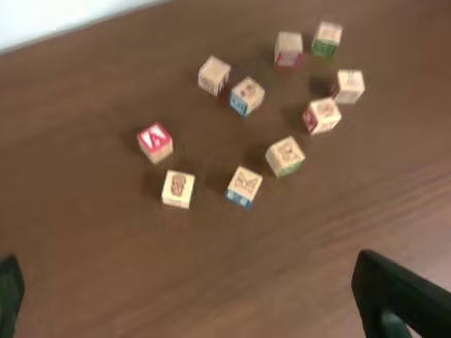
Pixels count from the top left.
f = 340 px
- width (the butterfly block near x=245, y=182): 3.1 cm
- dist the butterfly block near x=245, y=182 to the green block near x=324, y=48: 24.6 cm
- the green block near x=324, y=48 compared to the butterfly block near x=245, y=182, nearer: the butterfly block
